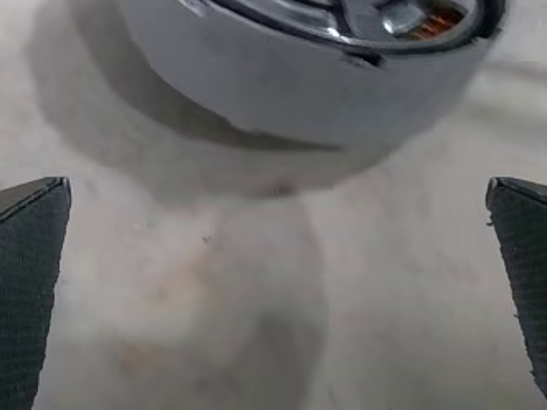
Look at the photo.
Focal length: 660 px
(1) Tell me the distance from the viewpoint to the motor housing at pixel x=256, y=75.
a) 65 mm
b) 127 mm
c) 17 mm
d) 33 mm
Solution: b)
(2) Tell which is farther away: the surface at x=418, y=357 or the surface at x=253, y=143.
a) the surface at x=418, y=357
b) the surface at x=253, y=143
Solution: b)
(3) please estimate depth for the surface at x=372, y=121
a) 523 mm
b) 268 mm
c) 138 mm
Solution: c)
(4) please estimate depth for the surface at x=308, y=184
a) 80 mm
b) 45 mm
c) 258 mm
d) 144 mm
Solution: d)
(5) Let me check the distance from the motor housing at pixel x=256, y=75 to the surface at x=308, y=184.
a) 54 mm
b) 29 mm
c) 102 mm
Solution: b)
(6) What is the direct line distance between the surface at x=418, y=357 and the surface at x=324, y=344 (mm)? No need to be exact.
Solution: 18 mm
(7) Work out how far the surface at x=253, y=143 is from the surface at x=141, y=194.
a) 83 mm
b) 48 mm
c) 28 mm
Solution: c)
